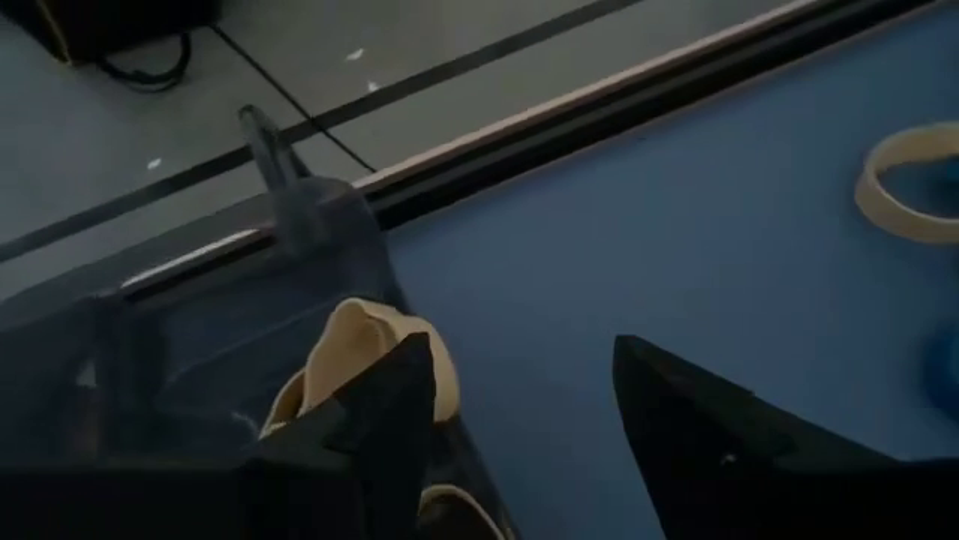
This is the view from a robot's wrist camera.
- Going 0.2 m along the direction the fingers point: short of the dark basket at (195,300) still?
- no
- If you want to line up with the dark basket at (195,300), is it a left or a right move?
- Left, as far as I can tell.
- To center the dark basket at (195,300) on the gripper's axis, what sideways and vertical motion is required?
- Move the gripper 0.159 m left and 0.042 m down.
